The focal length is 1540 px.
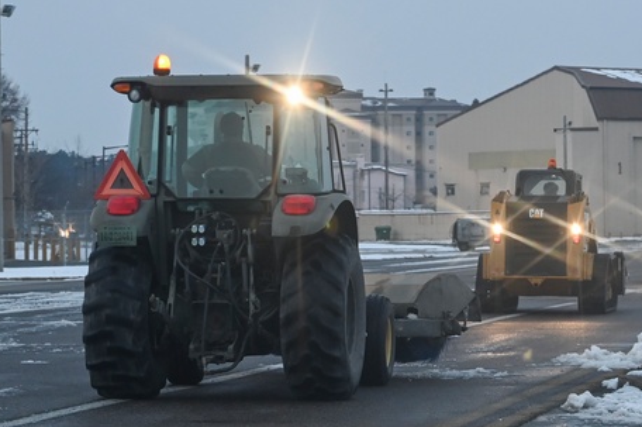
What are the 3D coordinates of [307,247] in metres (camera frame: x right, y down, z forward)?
(-0.10, 0.26, 11.77)

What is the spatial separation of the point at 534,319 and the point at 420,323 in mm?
9668

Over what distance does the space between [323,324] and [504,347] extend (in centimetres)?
667

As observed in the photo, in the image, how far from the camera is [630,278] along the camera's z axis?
40108 mm

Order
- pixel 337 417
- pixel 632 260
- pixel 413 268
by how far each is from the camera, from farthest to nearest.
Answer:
pixel 632 260
pixel 413 268
pixel 337 417

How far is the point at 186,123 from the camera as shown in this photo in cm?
1244

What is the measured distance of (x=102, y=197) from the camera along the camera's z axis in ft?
38.8

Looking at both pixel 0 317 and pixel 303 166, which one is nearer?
pixel 303 166

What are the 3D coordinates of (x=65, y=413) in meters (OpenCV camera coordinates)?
(-1.86, 1.46, 11.48)

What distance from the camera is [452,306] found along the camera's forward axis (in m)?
15.0

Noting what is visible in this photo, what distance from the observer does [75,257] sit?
2385 inches

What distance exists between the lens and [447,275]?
15.3 m

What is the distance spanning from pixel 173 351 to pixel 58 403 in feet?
3.70

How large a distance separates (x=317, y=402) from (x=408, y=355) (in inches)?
108

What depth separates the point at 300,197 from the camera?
11.6 meters

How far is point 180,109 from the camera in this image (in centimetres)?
1245

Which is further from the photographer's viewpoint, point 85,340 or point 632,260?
point 632,260

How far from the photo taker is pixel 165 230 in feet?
39.7

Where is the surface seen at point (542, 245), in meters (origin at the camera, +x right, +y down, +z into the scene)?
(3.62, 0.53, 25.03)

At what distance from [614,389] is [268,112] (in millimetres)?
3571

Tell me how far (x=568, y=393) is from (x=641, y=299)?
57.5 feet

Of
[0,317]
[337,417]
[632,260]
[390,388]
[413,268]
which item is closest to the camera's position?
[337,417]

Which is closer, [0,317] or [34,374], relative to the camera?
[34,374]
